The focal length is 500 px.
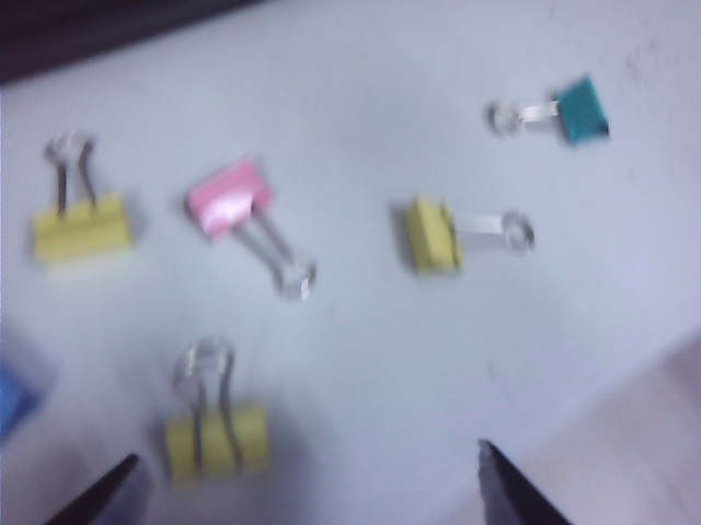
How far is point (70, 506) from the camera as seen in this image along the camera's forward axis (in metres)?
0.081

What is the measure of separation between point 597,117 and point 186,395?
0.600ft

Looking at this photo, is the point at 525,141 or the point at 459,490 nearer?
the point at 459,490

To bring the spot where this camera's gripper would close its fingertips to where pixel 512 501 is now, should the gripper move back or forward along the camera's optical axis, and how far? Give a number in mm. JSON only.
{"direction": "back", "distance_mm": 17}

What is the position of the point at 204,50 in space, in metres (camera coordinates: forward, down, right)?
(0.191, -0.082, -0.059)

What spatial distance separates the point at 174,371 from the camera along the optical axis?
142 millimetres

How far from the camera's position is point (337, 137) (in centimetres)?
18.5

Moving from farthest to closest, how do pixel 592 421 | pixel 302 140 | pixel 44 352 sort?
pixel 302 140 → pixel 592 421 → pixel 44 352

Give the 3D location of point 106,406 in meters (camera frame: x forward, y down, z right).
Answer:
(0.135, 0.039, -0.068)

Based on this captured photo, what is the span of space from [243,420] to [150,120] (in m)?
0.108

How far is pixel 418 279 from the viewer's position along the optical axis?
0.167 meters

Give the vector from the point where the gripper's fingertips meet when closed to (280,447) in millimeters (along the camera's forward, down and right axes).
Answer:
(43, 13, -13)

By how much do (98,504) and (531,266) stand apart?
0.479 feet

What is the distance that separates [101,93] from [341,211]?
9.4 centimetres

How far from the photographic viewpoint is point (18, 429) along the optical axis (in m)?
0.129

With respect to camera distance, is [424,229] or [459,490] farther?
[424,229]

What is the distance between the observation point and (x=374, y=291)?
0.532ft

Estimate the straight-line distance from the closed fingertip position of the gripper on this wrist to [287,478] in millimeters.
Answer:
46

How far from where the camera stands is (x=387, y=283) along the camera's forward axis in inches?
6.46

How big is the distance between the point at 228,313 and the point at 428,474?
0.247 ft

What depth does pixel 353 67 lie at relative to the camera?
7.91 inches

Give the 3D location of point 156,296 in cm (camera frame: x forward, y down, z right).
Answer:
(15.0, 1.0, -6.1)

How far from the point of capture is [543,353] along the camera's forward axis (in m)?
0.163

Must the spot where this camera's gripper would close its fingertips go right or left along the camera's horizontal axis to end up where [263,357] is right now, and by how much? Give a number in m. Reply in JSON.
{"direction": "left", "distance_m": 0.019}

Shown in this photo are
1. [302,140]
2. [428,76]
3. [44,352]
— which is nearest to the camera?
[44,352]

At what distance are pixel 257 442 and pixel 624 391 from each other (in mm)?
119
